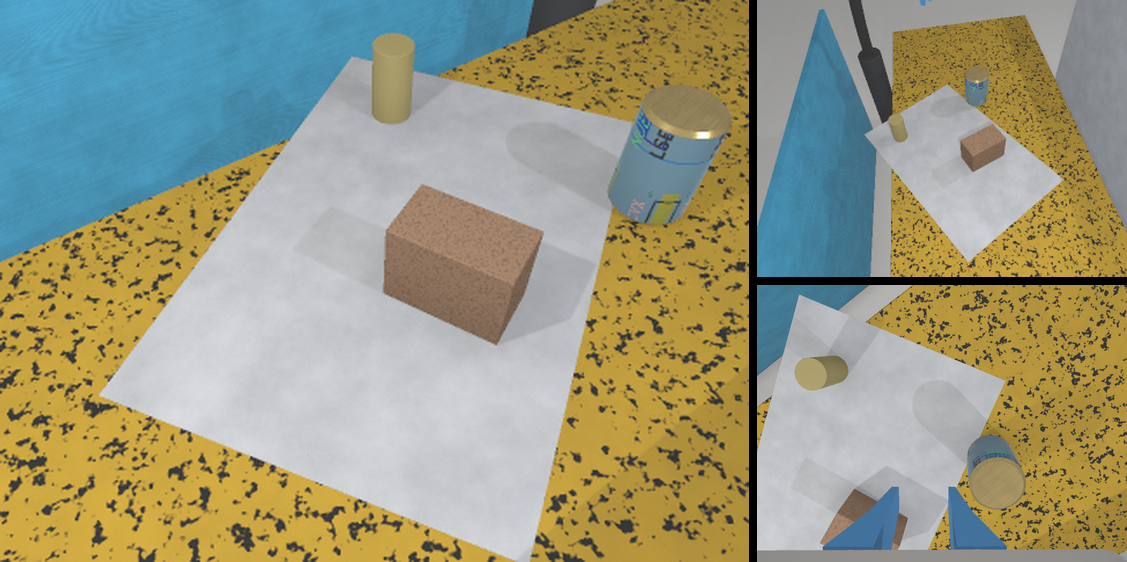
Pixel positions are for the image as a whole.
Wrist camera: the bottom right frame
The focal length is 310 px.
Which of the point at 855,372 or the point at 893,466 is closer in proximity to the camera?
the point at 855,372

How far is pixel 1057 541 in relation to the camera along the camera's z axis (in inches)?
21.43

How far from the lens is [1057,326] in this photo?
45.9 cm

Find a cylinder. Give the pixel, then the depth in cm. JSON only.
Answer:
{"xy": [820, 372], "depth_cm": 40.9}

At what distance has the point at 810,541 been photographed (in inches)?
22.43

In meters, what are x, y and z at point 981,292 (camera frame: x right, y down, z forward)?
(0.056, -0.190, 0.453)

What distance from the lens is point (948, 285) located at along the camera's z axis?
1.488 feet

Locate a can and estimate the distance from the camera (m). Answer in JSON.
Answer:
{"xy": [994, 473], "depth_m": 0.402}

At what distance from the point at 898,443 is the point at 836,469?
0.117m

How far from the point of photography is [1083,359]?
46.9cm

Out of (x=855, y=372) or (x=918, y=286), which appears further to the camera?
(x=855, y=372)

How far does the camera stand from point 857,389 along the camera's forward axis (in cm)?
49.7

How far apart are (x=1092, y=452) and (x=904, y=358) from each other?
1.090ft

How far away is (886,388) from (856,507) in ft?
0.635

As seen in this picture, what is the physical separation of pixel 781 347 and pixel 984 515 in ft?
3.153

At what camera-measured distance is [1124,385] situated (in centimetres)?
47.5

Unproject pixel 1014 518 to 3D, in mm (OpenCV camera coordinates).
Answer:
(123, 164, 538)

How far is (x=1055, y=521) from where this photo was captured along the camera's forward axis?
0.535 metres

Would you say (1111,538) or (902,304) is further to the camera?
(1111,538)
